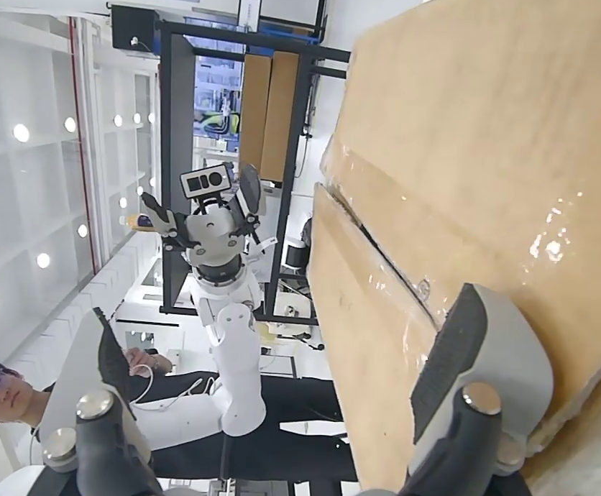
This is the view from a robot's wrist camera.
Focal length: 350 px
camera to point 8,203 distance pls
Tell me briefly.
Its depth is about 387.3 cm.
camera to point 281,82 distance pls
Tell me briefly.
Its depth is about 84.6 cm.
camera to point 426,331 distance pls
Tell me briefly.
Its depth is about 14.5 cm.
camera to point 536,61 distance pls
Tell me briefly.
Its depth is about 9.9 cm.
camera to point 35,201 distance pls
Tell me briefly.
Its depth is about 427.5 cm.
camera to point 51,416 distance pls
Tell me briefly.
Its depth is about 7.7 cm.
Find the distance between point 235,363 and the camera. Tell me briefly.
I'd estimate 54.4 cm.
